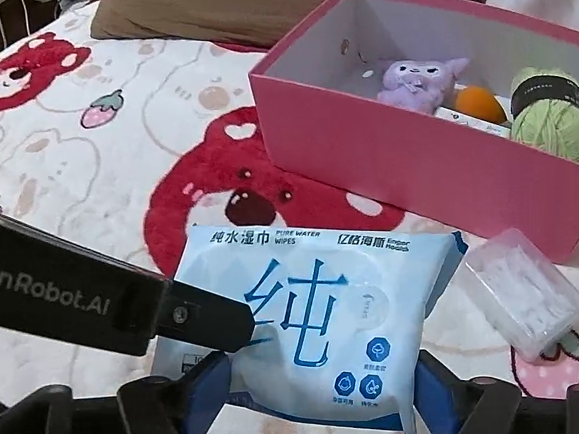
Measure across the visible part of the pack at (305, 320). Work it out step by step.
True size ≈ 6.2 cm
Edge pixels: (284, 415), (327, 230)
Apparent size = sqrt((327 - 284)^2 + (415 - 230)^2) = 190 px
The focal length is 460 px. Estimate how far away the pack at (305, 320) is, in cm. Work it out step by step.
Distance from the camera = focal length * true size / apparent size = 460 * 6.2 / 190 = 15.0 cm
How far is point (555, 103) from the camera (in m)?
0.344
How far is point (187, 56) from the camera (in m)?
0.584
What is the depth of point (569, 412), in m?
0.074
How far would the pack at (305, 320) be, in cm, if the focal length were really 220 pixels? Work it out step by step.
Distance from the camera = focal length * true size / apparent size = 220 * 6.2 / 190 = 7.2 cm
